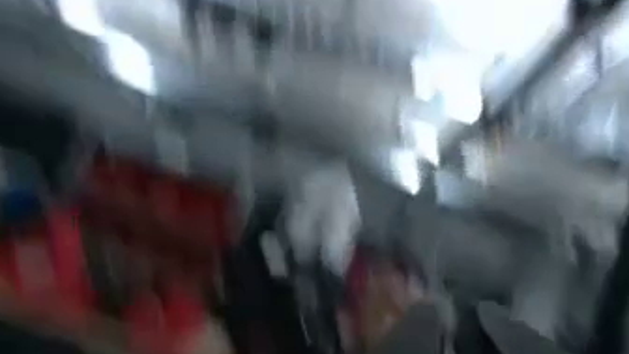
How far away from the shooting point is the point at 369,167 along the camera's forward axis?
13.991 feet

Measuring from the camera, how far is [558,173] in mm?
3567

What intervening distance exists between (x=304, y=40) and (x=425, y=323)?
347.7 cm

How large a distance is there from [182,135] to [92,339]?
2212 millimetres

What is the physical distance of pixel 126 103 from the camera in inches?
170.03

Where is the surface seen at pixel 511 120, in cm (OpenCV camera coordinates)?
(112.6, -32.1, 336.2)

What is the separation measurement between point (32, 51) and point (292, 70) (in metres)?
1.853

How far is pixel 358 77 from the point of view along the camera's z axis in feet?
11.710

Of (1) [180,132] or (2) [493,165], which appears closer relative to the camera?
(2) [493,165]

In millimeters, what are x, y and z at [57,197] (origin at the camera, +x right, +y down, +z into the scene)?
(-1567, 141, 4029)

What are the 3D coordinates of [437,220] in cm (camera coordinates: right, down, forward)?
(87.9, 30.7, 424.1)

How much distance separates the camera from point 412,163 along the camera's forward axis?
13.421 feet

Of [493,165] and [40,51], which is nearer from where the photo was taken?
[493,165]

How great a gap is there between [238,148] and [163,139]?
48.2cm

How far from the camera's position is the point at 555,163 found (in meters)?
3.489

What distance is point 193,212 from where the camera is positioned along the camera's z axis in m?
3.998

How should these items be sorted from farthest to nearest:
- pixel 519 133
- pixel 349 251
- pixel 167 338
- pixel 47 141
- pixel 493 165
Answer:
1. pixel 47 141
2. pixel 493 165
3. pixel 519 133
4. pixel 349 251
5. pixel 167 338

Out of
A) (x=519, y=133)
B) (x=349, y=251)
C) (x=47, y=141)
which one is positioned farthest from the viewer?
(x=47, y=141)

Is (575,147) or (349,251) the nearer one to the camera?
(349,251)

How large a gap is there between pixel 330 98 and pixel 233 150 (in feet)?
2.716

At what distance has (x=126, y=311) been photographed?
7.510 ft

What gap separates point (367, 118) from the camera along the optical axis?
3.880m

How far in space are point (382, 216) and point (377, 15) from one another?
1570 mm
